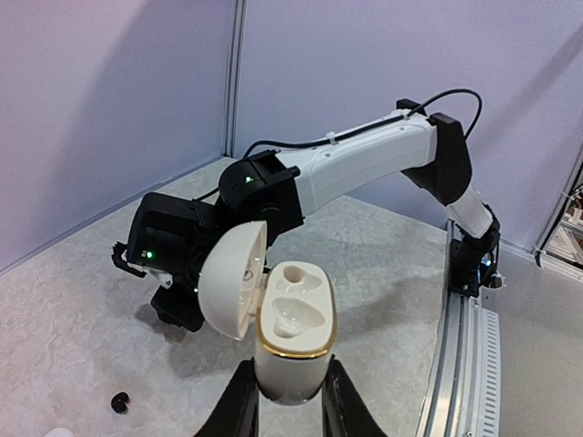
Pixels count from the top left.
### Let me know the depth of the spot at pixel 174,150. No need to be exact.
32 in

### Checking: how far is the lid located at 232,282 from my camera right now? No need to be exact.
3 in

### The charging case located at 291,350 is how far from the camera? No need to be exact.
3 in

### camera to the spot at pixel 454,367 longer than camera to the spot at pixel 318,240?
Nope

### For this image, determine the depth of the spot at pixel 225,101. No need to be exact.
37 in

### What is the distance between the camera and the spot at pixel 478,77? No need to be exact.
24 in

### Check which of the spot at pixel 466,314 and the spot at pixel 202,187 is farther from the camera.
The spot at pixel 202,187

